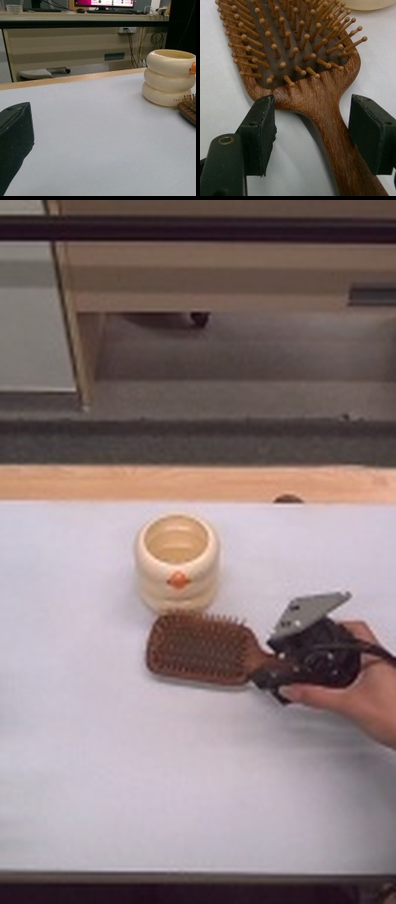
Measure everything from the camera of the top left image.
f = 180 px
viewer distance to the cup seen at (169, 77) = 35 cm
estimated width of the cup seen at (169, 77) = 10 cm
